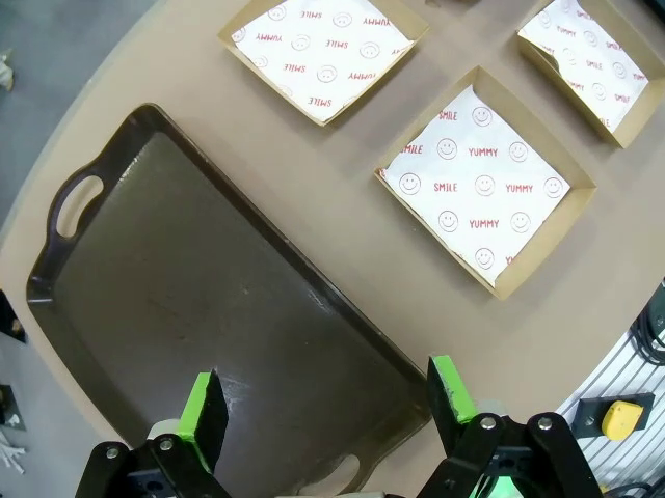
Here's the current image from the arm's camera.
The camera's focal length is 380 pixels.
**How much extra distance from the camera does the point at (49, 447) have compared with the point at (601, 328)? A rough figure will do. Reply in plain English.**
The front-to-back separation from the point at (601, 328) back to the point at (49, 447) is 113 centimeters.

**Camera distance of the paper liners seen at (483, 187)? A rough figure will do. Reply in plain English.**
Looking through the camera, the paper liners seen at (483, 187) is about 30 centimeters away.

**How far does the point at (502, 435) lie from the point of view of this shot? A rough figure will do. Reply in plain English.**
The distance from the camera to the point at (502, 435) is 9 centimeters.

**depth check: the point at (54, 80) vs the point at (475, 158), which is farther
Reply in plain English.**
Seen from the camera, of the point at (54, 80) and the point at (475, 158) the further one is the point at (54, 80).

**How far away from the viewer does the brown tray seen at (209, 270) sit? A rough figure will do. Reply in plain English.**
Looking through the camera, the brown tray seen at (209, 270) is about 33 centimeters away.

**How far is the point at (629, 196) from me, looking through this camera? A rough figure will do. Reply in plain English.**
In this image, the depth of the point at (629, 196) is roughly 28 centimeters.

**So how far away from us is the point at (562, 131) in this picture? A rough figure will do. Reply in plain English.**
From the viewpoint of this photo, the point at (562, 131) is 29 centimeters away.

